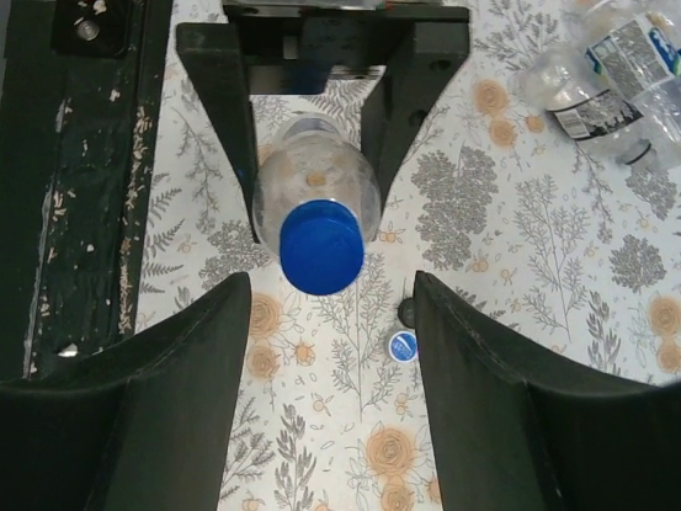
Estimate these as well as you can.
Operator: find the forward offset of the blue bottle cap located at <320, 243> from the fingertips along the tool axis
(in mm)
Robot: 18 mm.
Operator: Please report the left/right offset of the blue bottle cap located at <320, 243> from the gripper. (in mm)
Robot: Left by 4 mm.
